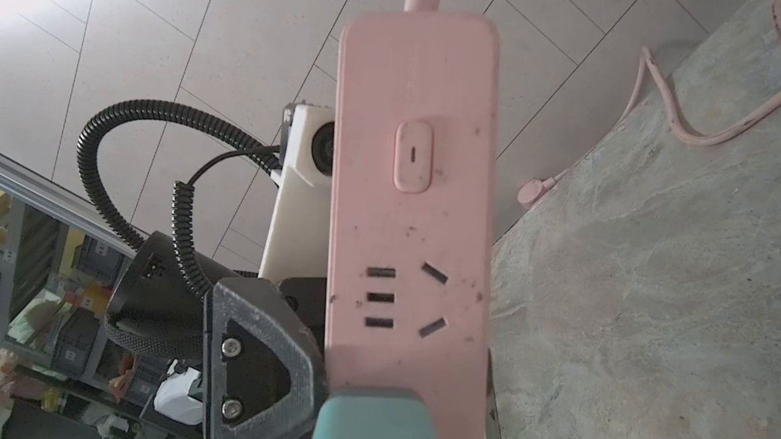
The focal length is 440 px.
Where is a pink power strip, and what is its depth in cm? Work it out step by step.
Position in the image: (417, 78)
Edges: (329, 257), (489, 263)
Span in the image = sqrt((489 - 329)^2 + (263 - 257)^2) = 160 px
True span: about 3.9 cm
Distance = focal length * true span / span in the image = 440 * 3.9 / 160 = 10.7 cm
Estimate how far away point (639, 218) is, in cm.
38.3
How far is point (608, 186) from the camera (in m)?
0.435
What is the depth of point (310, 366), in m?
0.146
